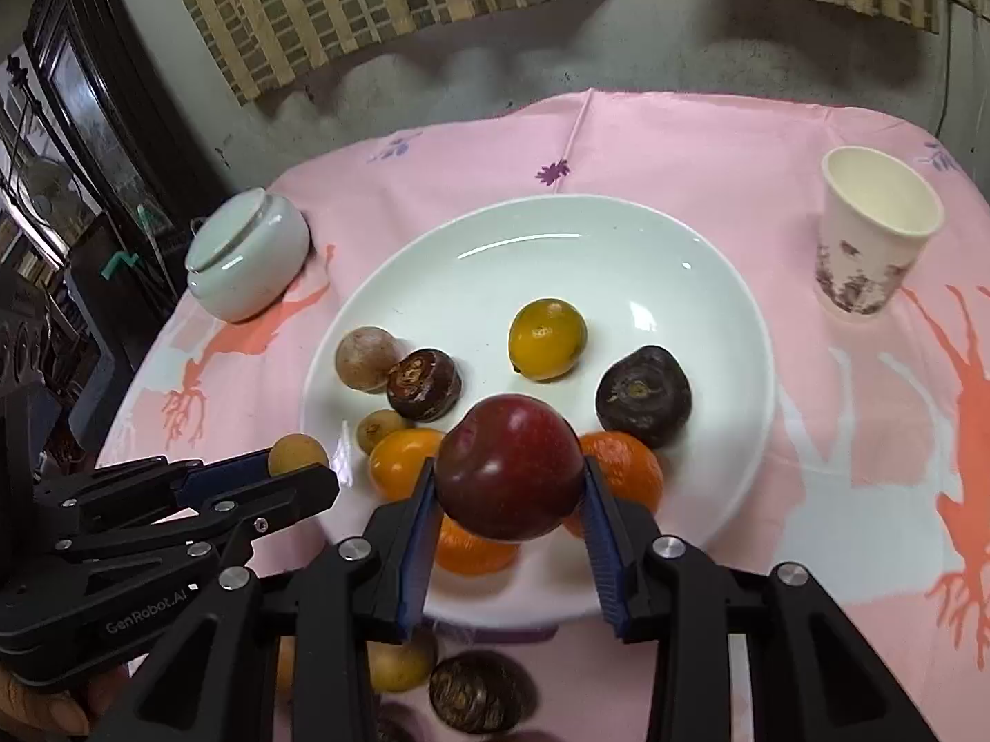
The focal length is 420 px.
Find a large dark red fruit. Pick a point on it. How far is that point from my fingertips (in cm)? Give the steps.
Where the fingertips would meet: at (518, 478), depth ~ 12.9 cm
Large dark red fruit: at (509, 469), depth ~ 9.4 cm
Forward = object depth - fingertip depth = 9.4 - 12.9 = -3.5 cm
Right of the fingertips ~ -0.2 cm
Down from the fingertips ~ -1.2 cm
Straight-line distance = sqrt(forward**2 + right**2 + down**2) = sqrt((-3.5)**2 + (-0.2)**2 + (-1.2)**2) = 3.7 cm
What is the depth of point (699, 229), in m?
0.253
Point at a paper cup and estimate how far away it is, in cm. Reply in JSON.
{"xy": [866, 226], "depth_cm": 13.6}
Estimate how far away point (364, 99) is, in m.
0.840
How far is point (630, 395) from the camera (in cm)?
18.3
